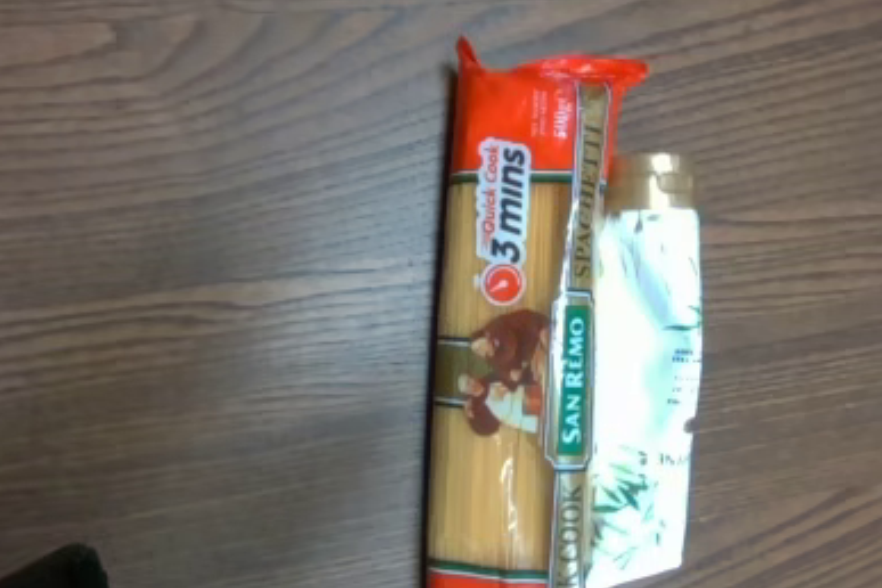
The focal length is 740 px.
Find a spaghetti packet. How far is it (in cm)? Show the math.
Pixel: (539, 108)
Edges: (433, 366), (590, 379)
Apparent span = sqrt((590 - 433)^2 + (379 - 366)^2) = 158 px
True span ≈ 7.3 cm
Distance = focal length * true span / apparent span = 740 * 7.3 / 158 = 34.2 cm
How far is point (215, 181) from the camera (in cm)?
34.1
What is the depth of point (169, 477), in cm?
33.6
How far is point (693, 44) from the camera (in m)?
0.399
